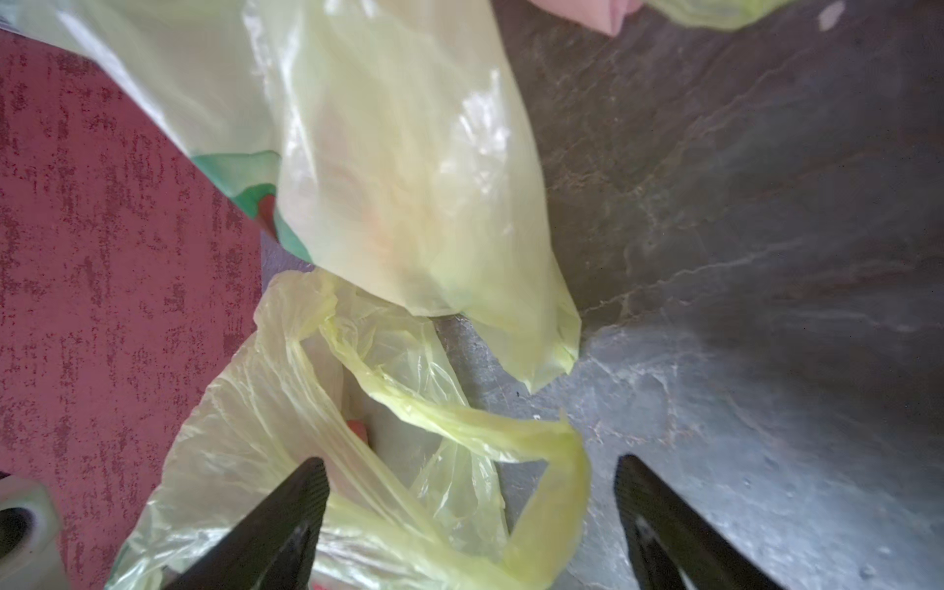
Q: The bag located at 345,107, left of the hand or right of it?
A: Going by the photo, left.
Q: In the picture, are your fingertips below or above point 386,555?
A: The fingertips appear above point 386,555 in the picture.
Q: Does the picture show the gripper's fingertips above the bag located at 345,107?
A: No.
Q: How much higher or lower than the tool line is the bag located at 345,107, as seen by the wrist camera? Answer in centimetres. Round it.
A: Move 9cm up.
